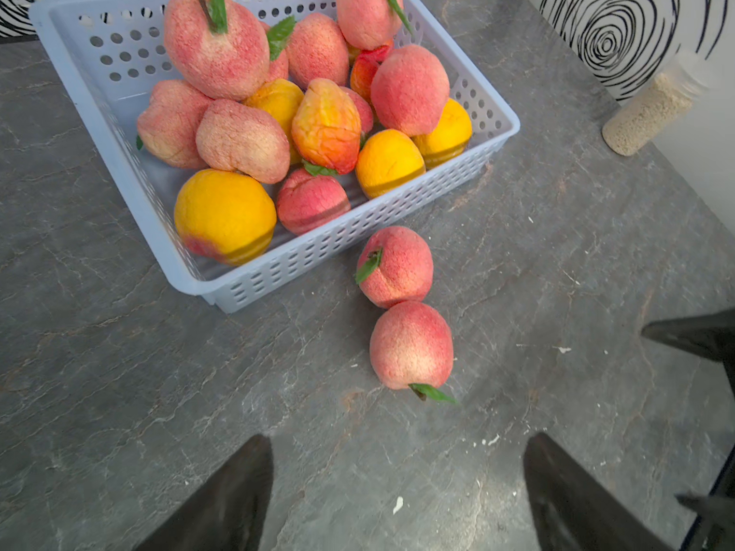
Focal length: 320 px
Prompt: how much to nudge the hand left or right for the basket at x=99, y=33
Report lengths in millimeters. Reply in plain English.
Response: For the basket: 248 millimetres to the left.

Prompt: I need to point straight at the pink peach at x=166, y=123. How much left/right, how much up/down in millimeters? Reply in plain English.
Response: 182 millimetres to the left and 65 millimetres up, then it's aligned.

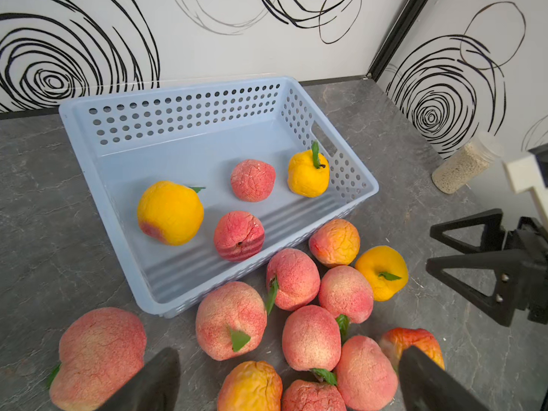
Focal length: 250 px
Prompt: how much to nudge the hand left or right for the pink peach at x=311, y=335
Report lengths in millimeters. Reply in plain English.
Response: For the pink peach at x=311, y=335: 24 millimetres to the right.

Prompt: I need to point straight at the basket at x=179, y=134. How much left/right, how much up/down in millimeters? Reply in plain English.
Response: 172 millimetres to the left and 13 millimetres up, then it's aligned.

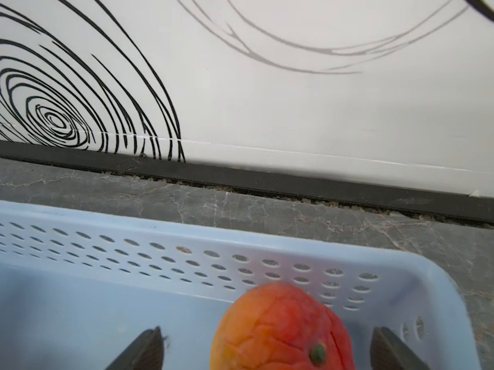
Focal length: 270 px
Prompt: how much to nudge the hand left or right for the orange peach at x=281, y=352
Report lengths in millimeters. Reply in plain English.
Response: For the orange peach at x=281, y=352: 5 millimetres to the right.

